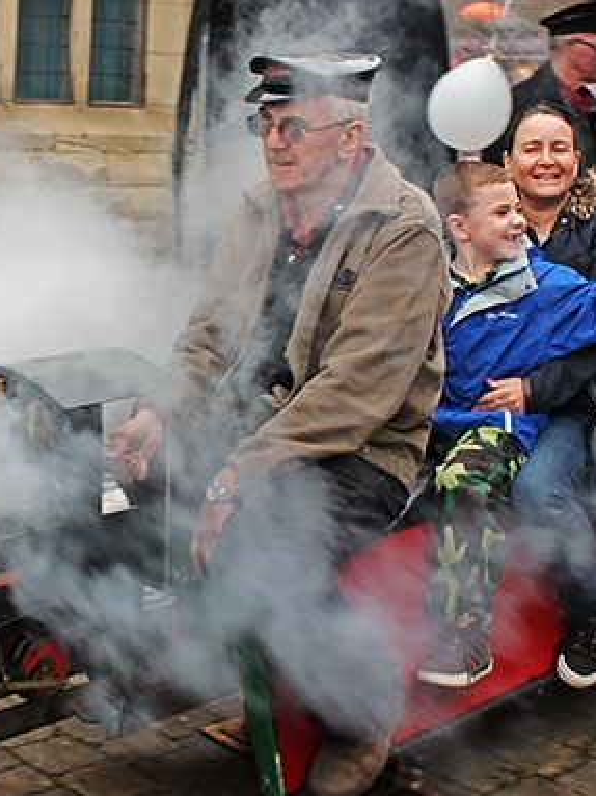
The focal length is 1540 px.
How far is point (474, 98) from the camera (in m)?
5.234
